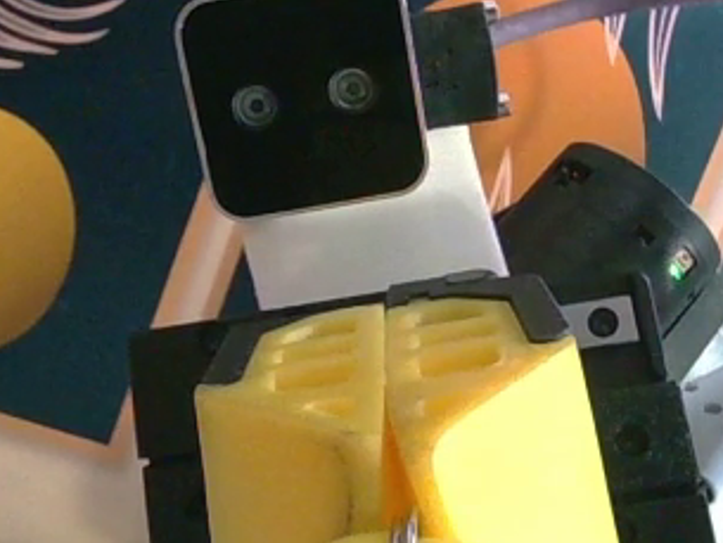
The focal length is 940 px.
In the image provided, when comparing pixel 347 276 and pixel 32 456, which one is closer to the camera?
pixel 347 276

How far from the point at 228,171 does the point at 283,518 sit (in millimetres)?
84

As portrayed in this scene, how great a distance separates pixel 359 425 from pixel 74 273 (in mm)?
603

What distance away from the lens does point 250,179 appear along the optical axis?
0.174 metres

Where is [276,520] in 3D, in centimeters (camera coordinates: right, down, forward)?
(-1.0, 2.8, 10.6)

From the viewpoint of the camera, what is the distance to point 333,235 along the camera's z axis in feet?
0.615

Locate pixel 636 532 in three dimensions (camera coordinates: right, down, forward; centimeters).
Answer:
(4.8, 4.6, 16.4)

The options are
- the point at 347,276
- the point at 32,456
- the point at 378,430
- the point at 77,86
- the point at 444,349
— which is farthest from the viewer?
the point at 32,456

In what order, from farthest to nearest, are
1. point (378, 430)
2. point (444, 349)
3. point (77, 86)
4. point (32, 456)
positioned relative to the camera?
1. point (32, 456)
2. point (77, 86)
3. point (444, 349)
4. point (378, 430)

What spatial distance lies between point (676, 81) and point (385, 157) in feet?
1.905

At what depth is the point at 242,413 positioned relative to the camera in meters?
0.112

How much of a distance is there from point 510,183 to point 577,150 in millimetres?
431

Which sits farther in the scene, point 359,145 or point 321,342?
point 359,145

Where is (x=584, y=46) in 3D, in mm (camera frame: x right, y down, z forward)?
(163, -165, 679)

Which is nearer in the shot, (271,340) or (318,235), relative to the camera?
(271,340)

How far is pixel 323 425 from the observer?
3.99 inches

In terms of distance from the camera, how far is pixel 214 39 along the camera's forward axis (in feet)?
0.553

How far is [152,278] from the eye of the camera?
2.215 feet

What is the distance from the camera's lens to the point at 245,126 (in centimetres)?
17.2

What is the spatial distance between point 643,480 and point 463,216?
0.061 m

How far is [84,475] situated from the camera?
693 mm

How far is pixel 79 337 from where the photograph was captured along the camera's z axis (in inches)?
26.62

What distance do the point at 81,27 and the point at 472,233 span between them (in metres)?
0.517
